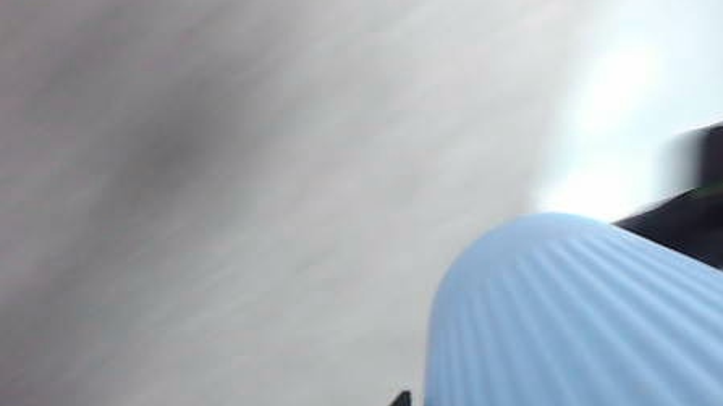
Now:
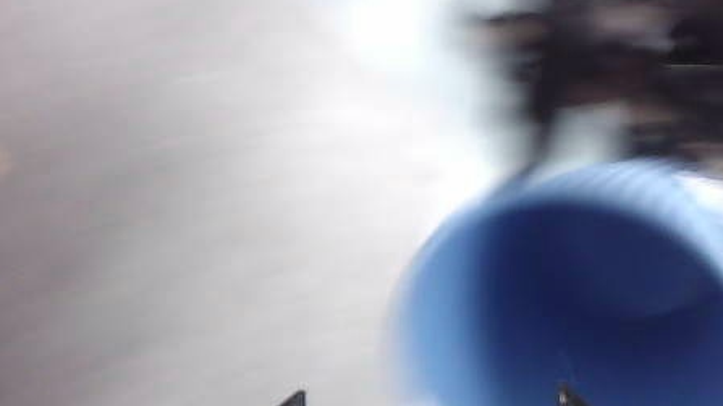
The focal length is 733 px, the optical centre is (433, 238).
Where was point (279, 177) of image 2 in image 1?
[368, 10]
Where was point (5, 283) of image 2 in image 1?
[45, 165]
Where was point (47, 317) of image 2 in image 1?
[96, 201]
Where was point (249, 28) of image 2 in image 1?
out of view
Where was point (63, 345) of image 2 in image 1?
[117, 231]
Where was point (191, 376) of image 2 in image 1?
[267, 257]
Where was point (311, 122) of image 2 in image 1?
out of view
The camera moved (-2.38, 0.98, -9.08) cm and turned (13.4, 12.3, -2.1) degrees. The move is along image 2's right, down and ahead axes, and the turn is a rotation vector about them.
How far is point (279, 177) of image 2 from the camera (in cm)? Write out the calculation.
Match in image 1: (368, 10)
Lens distortion: small
Corrected for the turn = (368, 10) rotated by (-13.4, -12.3, 2.1) degrees = (215, 178)
Parallax in x = 215 − 279 = -64 px
Pixels from centre = 215 − 433 = -218 px
Depth = (focal length × move right − pixels from centre × move ahead) ÷ parallax = (733 × (-2.38) − (-218) × (-9.08)) ÷ (-64) = (-1744.54 − 1979.44) ÷ (-64) = -3723.98 ÷ (-64) = 58.2 cm
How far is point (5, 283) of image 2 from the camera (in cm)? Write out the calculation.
Match in image 1: (45, 165)
Lens distortion: small
Corrected for the turn = (45, 165) rotated by (-13.4, -12.3, 2.1) degrees = (-187, 320)
Parallax in x = -187 − 5 = -192 px
Pixels from centre = -187 − 433 = -620 px
Depth = (focal length × move right − pixels from centre × move ahead) ÷ parallax = (733 × (-2.38) − (-620) × (-9.08)) ÷ (-192) = (-1744.54 − 5629.6) ÷ (-192) = -7374.14 ÷ (-192) = 38.4 cm
